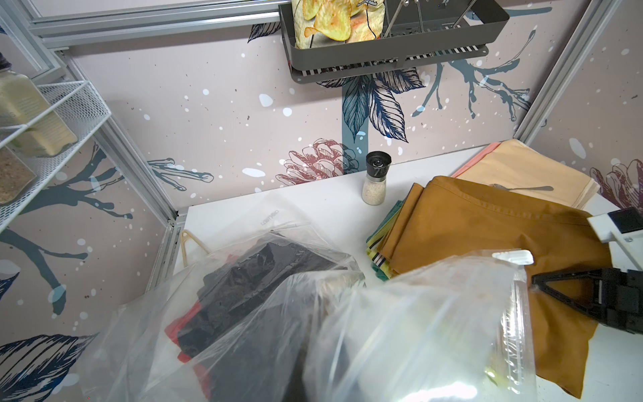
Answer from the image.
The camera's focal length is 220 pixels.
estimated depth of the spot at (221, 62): 0.494 m.
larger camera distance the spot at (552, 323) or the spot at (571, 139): The spot at (571, 139).
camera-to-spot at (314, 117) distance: 0.628 m.
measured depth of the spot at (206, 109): 0.547 m.
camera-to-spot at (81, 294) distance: 0.399 m.
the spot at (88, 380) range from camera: 0.371 m.
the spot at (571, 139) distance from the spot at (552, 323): 0.663 m.
